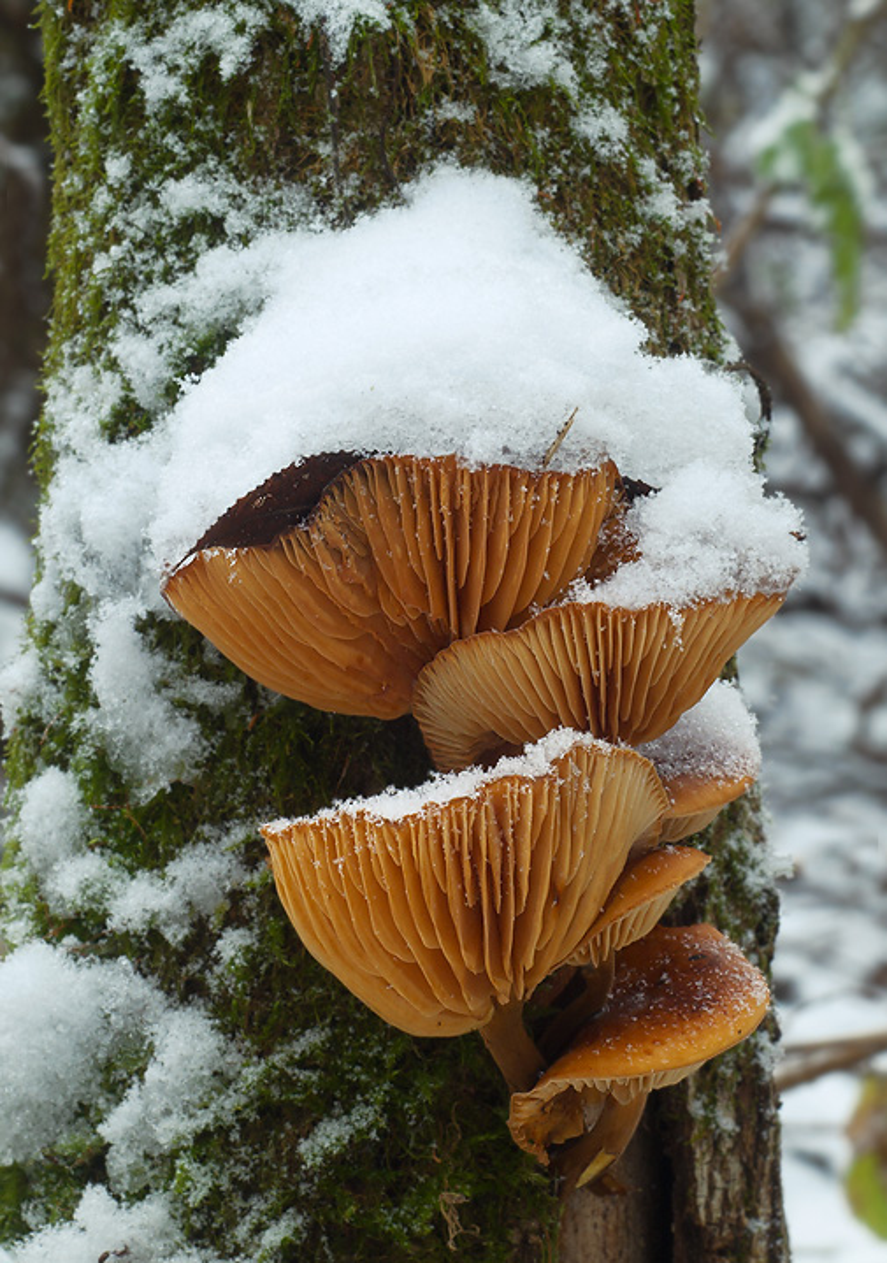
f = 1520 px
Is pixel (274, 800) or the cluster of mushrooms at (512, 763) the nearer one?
the cluster of mushrooms at (512, 763)
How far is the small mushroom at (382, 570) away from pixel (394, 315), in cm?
3.4 cm
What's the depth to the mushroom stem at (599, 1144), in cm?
19.9 cm
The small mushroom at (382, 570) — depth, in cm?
18.4 cm
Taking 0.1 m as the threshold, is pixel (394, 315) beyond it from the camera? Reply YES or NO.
YES
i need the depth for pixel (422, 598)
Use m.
0.188 m
